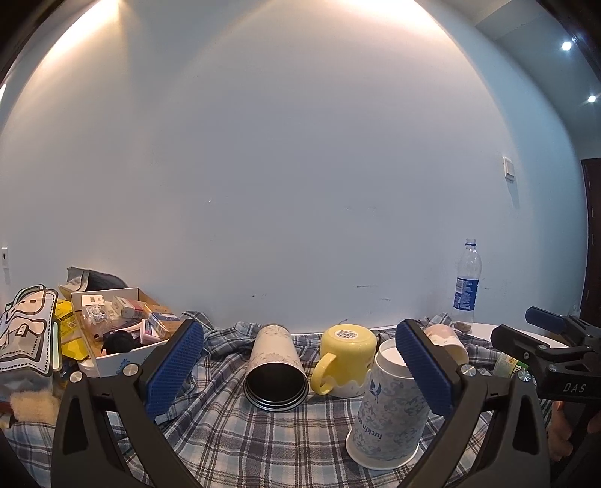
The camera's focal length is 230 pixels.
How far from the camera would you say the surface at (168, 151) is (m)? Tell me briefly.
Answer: That's 0.43 m.
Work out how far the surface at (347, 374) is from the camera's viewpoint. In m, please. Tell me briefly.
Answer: Approximately 0.29 m.
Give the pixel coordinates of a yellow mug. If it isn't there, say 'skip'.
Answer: (347, 358)
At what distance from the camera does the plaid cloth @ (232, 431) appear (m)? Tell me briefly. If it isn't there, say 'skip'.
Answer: Around 0.21 m.
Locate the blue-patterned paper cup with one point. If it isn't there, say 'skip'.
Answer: (388, 405)
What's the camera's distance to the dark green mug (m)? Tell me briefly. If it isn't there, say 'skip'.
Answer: skip
